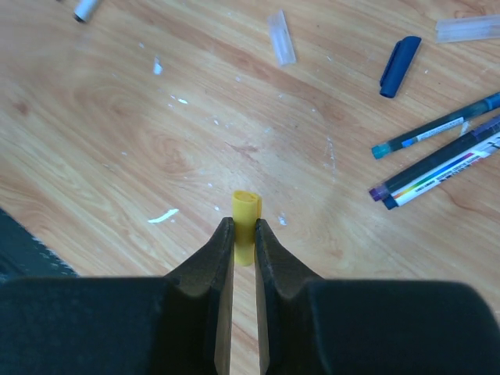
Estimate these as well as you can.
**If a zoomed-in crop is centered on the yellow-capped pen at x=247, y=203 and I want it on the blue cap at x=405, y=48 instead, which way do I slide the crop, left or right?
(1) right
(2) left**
1

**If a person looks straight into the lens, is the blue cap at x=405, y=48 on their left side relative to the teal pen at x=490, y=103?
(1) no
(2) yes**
1

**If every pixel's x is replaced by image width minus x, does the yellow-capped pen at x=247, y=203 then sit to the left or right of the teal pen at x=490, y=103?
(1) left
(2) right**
2

